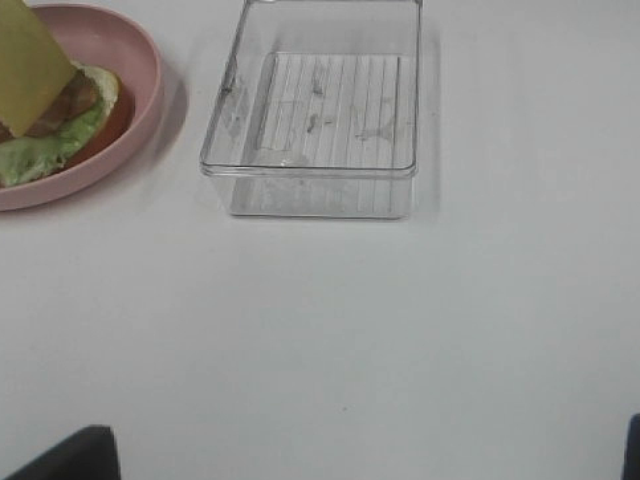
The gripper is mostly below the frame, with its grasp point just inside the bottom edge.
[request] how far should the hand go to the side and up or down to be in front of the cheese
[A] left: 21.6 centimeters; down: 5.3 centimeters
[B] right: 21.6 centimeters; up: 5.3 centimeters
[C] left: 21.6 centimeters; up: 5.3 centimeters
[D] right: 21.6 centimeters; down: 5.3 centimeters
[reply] [C]
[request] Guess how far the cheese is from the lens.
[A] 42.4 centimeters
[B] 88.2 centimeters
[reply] [A]
